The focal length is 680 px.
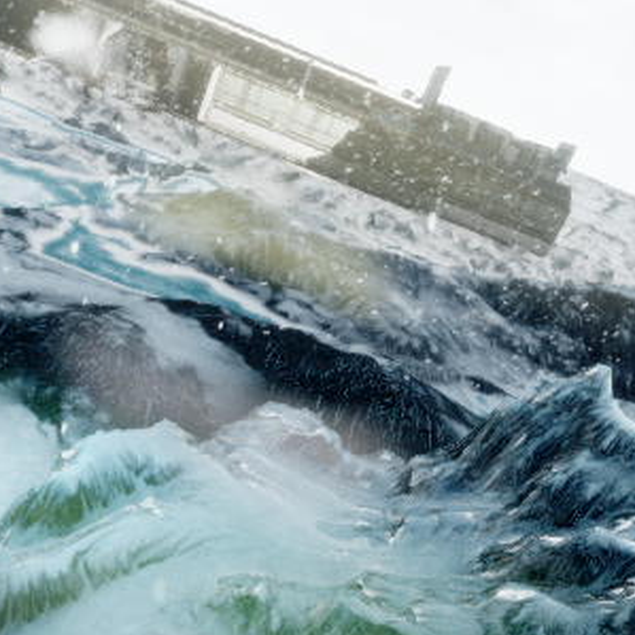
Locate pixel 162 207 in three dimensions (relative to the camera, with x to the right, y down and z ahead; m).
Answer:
(-4.34, -3.05, 18.38)

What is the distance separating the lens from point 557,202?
114 ft

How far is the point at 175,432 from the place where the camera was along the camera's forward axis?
26.0 feet

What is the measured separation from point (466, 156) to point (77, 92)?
17888 mm

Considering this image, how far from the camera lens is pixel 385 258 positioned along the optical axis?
1909 cm

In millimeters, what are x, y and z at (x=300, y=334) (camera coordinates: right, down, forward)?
(-364, 300, 12225)

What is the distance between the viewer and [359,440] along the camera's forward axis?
34.6 feet

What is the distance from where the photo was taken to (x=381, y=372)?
1170 centimetres

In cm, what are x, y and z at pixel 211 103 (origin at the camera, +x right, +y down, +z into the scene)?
(-516, -1017, 3183)

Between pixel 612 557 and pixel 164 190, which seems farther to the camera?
pixel 164 190

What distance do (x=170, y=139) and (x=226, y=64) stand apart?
5717 mm

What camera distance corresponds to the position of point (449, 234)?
31.0 m

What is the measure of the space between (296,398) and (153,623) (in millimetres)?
5429

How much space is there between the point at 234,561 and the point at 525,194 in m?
30.9

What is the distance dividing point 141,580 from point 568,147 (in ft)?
153

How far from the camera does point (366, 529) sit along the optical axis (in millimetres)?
7016

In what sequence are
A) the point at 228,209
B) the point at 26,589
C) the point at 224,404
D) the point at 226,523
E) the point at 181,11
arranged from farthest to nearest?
the point at 181,11 → the point at 228,209 → the point at 224,404 → the point at 226,523 → the point at 26,589

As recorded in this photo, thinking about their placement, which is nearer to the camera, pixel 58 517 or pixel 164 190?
pixel 58 517

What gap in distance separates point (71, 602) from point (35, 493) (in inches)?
47.6

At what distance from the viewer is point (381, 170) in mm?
33283

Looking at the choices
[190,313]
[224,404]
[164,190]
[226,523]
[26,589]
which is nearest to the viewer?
[26,589]

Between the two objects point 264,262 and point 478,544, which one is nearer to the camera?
point 478,544

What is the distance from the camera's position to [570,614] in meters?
5.13
